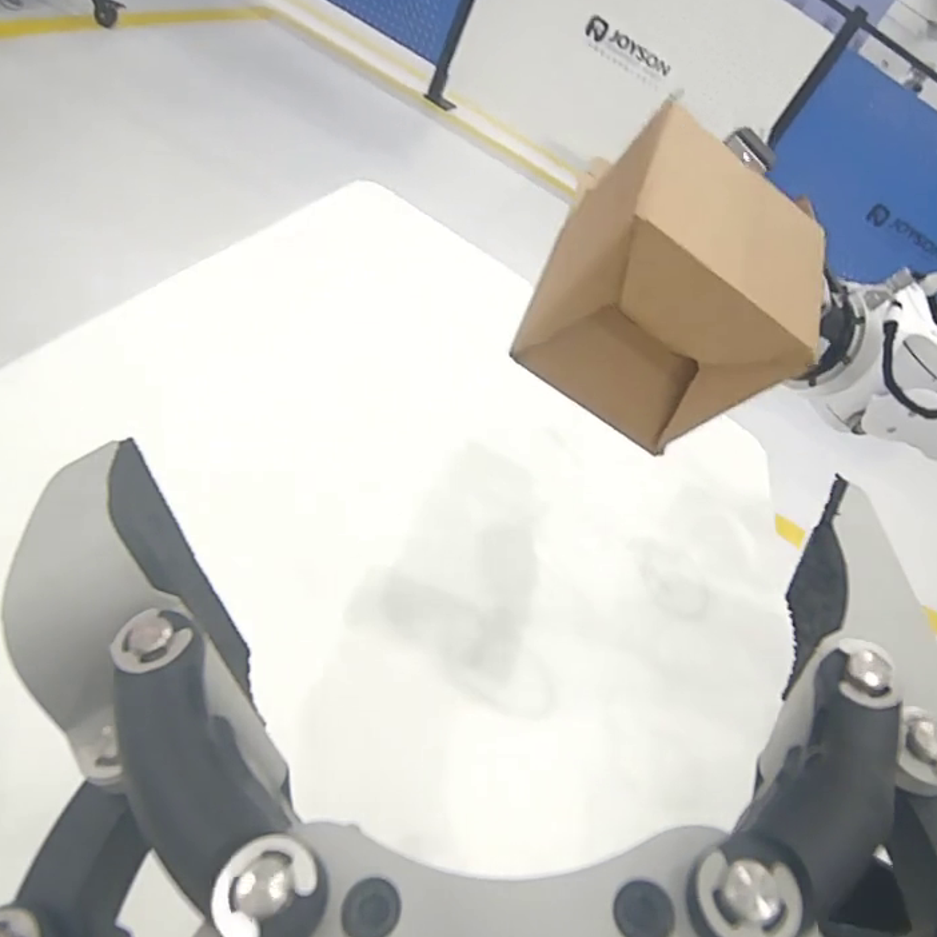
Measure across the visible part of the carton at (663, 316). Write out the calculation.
True span ≈ 10.9 cm
Endpoints: (585, 408), (775, 185)
Span in pixels = √((775 - 585)² + (408 - 185)²) = 293 px
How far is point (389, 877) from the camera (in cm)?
6.2
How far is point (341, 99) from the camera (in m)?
2.52
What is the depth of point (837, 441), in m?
2.54
